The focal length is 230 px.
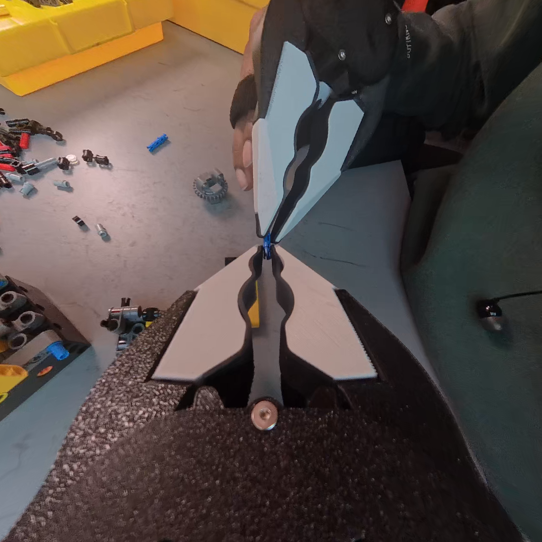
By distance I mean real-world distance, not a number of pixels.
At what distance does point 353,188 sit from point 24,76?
0.33 meters

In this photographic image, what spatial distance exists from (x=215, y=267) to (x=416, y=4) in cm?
102.6

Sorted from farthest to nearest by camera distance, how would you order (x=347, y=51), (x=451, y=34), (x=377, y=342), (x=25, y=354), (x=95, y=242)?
(x=451, y=34) > (x=95, y=242) > (x=347, y=51) > (x=25, y=354) > (x=377, y=342)

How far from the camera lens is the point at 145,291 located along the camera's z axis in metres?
0.16

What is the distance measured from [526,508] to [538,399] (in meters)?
0.06

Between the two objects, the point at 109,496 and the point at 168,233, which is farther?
the point at 168,233

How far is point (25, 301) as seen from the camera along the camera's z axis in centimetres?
12.6

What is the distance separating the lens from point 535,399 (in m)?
0.13

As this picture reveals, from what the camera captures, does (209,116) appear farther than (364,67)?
Yes

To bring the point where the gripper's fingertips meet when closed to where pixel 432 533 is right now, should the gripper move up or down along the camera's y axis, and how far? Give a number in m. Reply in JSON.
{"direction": "down", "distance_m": 0.058}

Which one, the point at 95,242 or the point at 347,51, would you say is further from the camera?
the point at 95,242

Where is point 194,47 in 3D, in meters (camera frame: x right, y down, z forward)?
(-0.102, -0.298, 0.303)

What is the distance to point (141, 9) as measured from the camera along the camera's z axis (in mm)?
243

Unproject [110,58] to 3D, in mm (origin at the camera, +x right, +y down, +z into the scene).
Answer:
(-183, -243, 260)

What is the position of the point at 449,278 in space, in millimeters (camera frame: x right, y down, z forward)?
(133, 6, 169)

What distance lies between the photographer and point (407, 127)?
27.5cm

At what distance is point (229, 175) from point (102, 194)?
109mm

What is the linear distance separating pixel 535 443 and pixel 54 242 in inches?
13.10

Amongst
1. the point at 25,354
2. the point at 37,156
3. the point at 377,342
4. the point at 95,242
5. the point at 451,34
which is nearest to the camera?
the point at 377,342

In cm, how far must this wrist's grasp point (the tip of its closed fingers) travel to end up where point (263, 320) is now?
5.4

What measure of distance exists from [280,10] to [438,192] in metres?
0.21

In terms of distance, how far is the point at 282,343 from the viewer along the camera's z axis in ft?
0.25

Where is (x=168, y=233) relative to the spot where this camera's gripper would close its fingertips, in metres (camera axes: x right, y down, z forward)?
(-0.084, -0.016, 0.033)

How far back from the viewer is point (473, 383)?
0.499ft

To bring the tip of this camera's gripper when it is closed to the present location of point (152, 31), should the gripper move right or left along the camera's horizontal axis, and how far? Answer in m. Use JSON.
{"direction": "left", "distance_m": 0.144}

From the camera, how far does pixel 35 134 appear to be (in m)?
0.20

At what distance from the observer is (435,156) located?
0.954 ft
